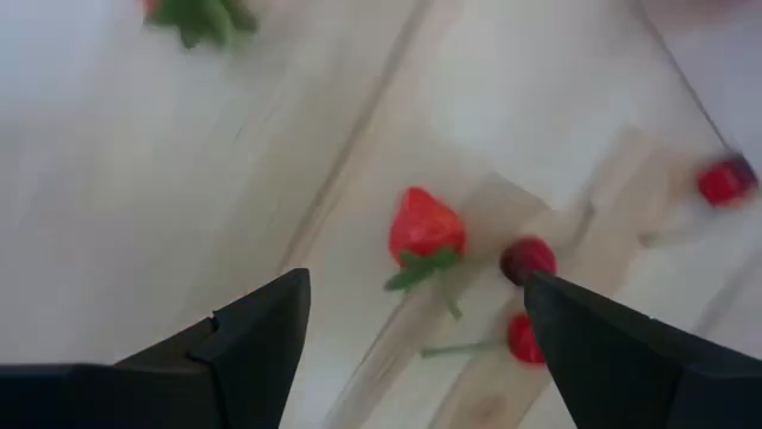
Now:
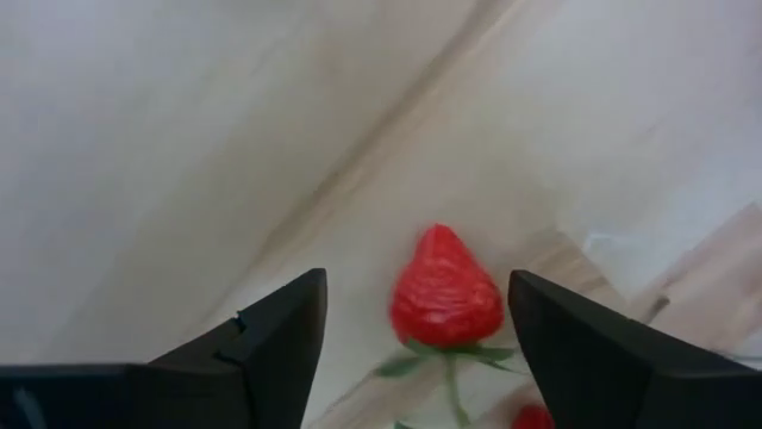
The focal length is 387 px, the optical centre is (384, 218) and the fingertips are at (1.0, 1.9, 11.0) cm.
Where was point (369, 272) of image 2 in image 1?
[371, 227]
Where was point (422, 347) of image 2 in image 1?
[412, 259]
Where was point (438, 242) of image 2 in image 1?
[412, 198]
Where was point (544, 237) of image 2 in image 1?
[486, 180]
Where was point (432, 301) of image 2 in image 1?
[415, 233]
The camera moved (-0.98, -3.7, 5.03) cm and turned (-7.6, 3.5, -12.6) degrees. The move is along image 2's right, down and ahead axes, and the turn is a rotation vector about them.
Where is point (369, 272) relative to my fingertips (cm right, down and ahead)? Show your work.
Same point in image 1: (371, 227)
Lens distortion: small
Without the rotation = (371, 227) rotated by (7.6, -3.5, 12.6) degrees = (351, 170)
Parallax in y = 170 - 272 = -102 px
Pixels from centre = 170 - 218 = -48 px
Depth = (focal length · move down - pixels from centre · move ahead) / parallax = (387 · (-3.7) - (-48) · 5.03) / (-102) = (-1431.9 - (-241.44)) / (-102) = -1190.46 / (-102) = 11.7 cm
Right of the camera = (x - centre x) · depth / focal length = (369 - 384) · 11.7 / 387 = -0.5 cm
Down from the camera = (y - centre y) · depth / focal length = (272 - 218) · 11.7 / 387 = 1.6 cm
Offset = (right, down, depth) - fingertips = (-0.5, 1.6, 11.7) - (1.0, 1.9, 11.0) = (-1.5, -0.3, 0.7) cm
Between the fingers? maybe
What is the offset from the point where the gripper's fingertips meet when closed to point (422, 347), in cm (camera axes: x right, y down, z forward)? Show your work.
Same point in image 1: (412, 259)
Lens distortion: small
Without the rotation = (412, 259) rotated by (7.6, -3.5, 12.6) degrees = (384, 210)
Parallax in y = 210 - 347 = -137 px
Pixels from centre = 210 - 218 = -8 px
Depth = (focal length · move down - pixels from centre · move ahead) / parallax = (387 · (-3.7) - (-8) · 5.03) / (-137) = (-1431.9 - (-40.24)) / (-137) = -1391.66 / (-137) = 10.2 cm
Right of the camera = (x - centre x) · depth / focal length = (422 - 384) · 10.2 / 387 = 1.0 cm
Down from the camera = (y - centre y) · depth / focal length = (347 - 218) · 10.2 / 387 = 3.4 cm
Offset = (right, down, depth) - fingertips = (1.0, 3.4, 10.2) - (1.0, 1.9, 11.0) = (0.0, 1.5, -0.8) cm
Between the fingers? maybe
